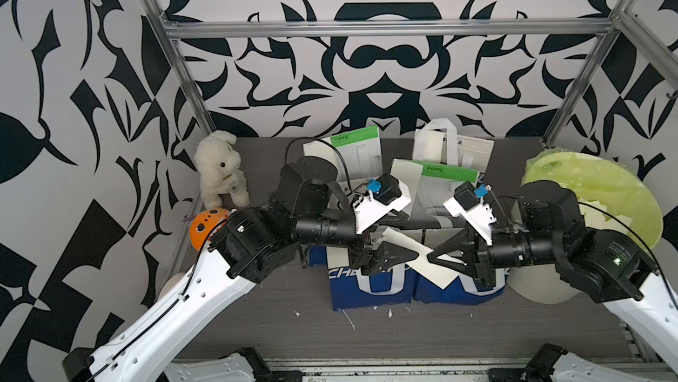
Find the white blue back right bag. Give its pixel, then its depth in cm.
(436, 140), 89.4 cm
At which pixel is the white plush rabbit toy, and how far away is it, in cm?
(219, 161), 92.9 cm
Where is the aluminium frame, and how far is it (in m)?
(606, 25), 0.959 m
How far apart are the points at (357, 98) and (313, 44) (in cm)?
22.8
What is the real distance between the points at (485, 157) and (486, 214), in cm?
38.5
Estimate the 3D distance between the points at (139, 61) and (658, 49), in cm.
124.4
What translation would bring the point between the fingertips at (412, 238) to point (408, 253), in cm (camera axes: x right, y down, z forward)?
-1.1, 1.4, -4.6
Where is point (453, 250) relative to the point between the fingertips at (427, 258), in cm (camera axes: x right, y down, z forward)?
3.4, -2.0, -3.5
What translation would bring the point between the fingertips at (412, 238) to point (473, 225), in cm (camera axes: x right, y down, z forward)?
8.2, -2.8, -5.2
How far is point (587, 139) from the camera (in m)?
1.087
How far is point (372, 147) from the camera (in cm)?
92.7
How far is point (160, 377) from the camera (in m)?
0.413
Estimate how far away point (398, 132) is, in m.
1.257
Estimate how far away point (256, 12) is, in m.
0.944
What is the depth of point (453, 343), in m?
0.818
